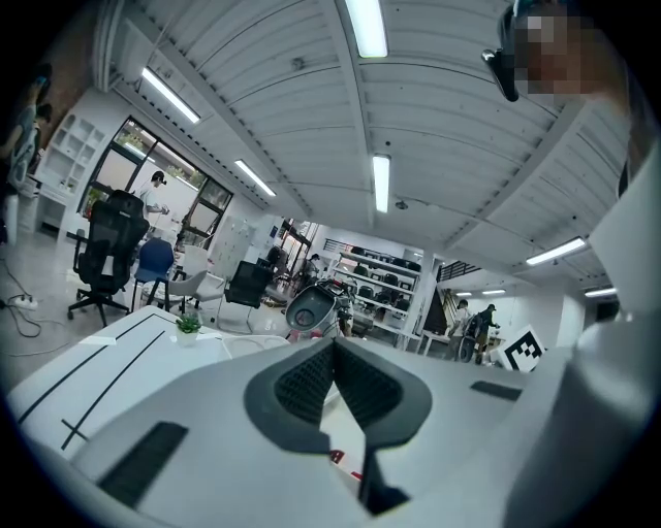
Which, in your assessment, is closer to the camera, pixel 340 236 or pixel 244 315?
pixel 244 315

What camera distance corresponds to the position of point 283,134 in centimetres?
190.4

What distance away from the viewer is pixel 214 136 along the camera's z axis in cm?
209.5

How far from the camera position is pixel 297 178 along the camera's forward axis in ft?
9.908

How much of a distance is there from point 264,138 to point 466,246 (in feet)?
15.348

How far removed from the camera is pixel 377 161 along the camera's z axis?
1533 millimetres

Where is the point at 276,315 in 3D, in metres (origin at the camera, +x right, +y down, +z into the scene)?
(-1.174, 1.115, 3.116)

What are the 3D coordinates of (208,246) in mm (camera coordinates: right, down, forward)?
(-3357, -429, 3588)

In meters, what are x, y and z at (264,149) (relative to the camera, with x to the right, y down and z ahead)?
(-1.187, -2.031, 2.291)

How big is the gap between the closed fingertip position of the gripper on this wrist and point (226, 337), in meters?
0.359

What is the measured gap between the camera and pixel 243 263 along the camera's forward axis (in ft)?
5.767

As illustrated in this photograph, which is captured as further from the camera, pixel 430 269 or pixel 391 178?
pixel 430 269

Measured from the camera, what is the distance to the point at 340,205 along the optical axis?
3517 millimetres

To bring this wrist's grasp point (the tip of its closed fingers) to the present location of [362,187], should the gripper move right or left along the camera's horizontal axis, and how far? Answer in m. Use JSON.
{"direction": "right", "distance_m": 0.536}

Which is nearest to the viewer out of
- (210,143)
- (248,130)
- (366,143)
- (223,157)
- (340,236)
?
(366,143)

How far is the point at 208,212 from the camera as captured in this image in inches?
132.08

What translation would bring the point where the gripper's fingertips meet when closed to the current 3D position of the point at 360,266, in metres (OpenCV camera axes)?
(0.662, 0.036, 3.418)

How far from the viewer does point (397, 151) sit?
5.351ft

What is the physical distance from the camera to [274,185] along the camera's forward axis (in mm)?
3253

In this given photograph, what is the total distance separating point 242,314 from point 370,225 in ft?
10.734

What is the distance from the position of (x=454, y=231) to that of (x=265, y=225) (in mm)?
4960

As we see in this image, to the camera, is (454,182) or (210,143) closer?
(454,182)

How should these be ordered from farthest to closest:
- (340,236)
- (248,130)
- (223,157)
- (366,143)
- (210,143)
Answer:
(340,236) > (223,157) > (210,143) > (248,130) > (366,143)

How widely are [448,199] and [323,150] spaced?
6.784 feet

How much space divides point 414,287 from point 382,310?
89.6 cm

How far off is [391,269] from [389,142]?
7.987 feet

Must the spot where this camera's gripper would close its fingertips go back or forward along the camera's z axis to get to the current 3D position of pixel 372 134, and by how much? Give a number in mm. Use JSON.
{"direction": "forward", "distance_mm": 1421}
